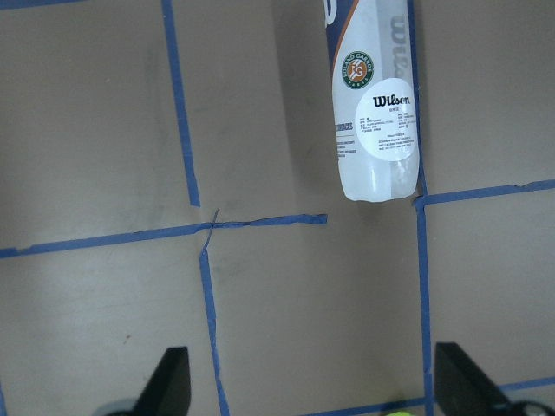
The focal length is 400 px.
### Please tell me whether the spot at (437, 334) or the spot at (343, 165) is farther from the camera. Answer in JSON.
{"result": "spot at (437, 334)"}

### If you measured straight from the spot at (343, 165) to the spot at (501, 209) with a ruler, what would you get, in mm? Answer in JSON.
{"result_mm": 201}

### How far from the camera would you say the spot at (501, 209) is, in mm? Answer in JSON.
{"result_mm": 443}

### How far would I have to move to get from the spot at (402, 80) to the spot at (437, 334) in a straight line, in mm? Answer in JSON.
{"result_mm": 292}

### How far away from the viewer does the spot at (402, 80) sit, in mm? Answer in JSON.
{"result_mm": 347}

